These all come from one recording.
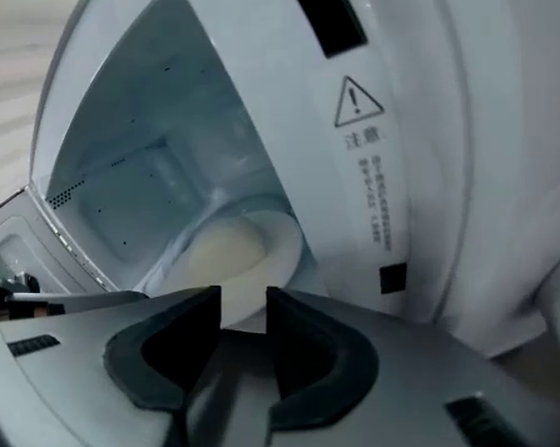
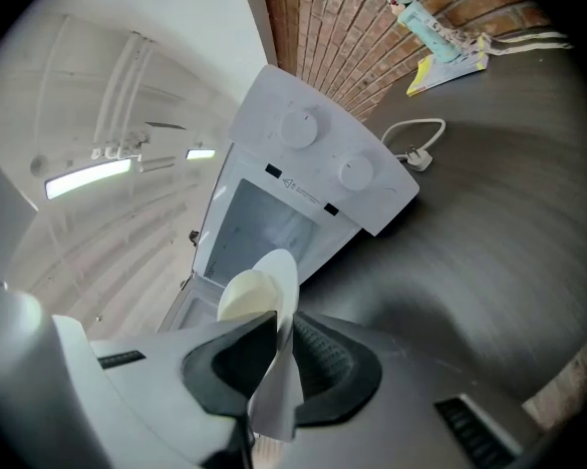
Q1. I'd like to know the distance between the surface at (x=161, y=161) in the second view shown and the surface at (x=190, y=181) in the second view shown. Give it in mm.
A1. Around 2756 millimetres.

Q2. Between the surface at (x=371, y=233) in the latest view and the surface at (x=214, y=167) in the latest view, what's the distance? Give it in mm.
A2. Around 5435 millimetres.

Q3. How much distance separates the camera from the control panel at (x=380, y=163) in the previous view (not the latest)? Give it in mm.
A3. Around 52 millimetres.

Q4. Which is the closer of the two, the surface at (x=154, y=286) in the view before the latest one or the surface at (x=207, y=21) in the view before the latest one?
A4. The surface at (x=207, y=21) in the view before the latest one.

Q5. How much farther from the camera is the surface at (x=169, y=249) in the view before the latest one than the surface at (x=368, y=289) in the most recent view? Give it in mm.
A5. 91 millimetres.

